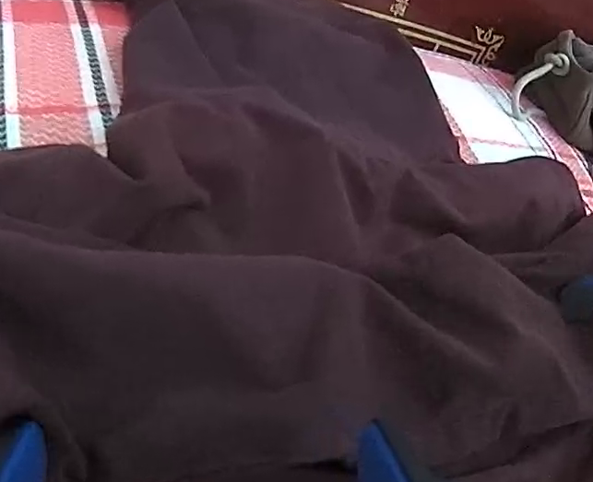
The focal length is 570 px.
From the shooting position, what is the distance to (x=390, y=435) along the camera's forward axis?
104 mm

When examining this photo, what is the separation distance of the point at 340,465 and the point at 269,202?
10.5 centimetres

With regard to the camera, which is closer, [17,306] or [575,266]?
[17,306]

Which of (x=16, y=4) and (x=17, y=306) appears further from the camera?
(x=16, y=4)

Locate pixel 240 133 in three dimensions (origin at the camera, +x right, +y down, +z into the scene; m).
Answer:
(-0.021, -0.043, 0.220)

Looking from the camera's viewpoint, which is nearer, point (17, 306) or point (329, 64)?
point (17, 306)

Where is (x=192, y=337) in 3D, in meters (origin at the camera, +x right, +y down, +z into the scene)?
(-0.027, 0.025, 0.144)

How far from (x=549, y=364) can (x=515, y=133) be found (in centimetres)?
25.5

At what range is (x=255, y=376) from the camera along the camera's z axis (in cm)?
14.8

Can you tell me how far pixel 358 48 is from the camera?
33.7 centimetres

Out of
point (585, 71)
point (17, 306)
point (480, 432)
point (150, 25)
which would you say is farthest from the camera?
point (585, 71)

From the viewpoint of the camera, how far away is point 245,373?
0.147 meters

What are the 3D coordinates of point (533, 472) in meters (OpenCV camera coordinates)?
(0.099, 0.089, 0.201)

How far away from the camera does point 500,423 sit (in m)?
0.197

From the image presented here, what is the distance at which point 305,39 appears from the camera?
31.7cm

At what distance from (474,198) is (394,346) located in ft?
0.448

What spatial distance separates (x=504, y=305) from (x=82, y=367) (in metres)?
0.164

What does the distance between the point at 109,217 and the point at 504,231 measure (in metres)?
0.204

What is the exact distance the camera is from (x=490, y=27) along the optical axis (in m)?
0.478

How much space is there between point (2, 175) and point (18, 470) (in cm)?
10.9

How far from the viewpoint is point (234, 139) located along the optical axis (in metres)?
0.217

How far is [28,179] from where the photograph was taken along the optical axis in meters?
0.169

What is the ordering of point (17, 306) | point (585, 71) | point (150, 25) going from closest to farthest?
point (17, 306) → point (150, 25) → point (585, 71)
